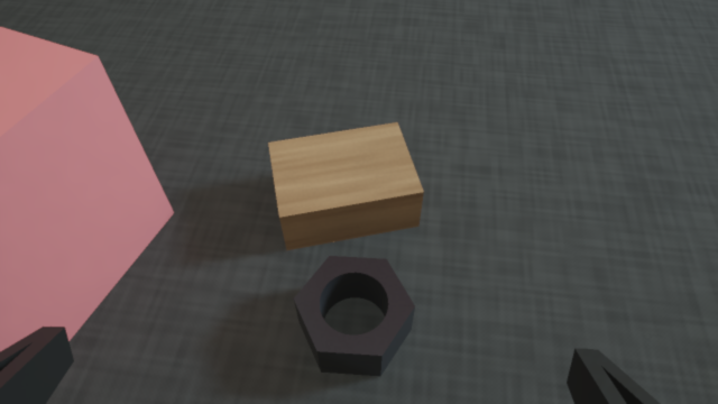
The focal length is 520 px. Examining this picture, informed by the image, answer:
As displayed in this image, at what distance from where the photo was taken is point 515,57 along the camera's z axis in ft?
0.675

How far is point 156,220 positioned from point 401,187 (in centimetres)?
7.3

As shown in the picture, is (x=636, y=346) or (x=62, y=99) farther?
(x=636, y=346)

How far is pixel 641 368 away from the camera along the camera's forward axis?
0.420ft

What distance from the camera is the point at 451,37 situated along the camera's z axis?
0.215m

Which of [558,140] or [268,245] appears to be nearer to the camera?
[268,245]

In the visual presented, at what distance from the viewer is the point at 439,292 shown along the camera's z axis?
14.2 centimetres

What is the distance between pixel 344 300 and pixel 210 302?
3.7 cm

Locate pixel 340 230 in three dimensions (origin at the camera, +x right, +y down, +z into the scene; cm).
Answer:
(-0.5, 0.8, 14.8)

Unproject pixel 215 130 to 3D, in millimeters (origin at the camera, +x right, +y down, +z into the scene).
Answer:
(-50, -25, 182)

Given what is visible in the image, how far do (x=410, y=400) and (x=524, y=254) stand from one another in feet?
0.178

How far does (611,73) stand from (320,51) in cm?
11.4

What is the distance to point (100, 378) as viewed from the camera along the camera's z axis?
5.04 inches

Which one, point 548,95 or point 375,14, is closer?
point 548,95

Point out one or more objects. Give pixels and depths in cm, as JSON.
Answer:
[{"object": "nut", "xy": [350, 285], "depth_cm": 13.5}, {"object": "block", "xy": [344, 185], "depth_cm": 14.4}]

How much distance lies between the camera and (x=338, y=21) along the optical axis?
0.730 ft

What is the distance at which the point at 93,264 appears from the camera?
0.438 feet

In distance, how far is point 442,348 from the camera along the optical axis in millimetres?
132
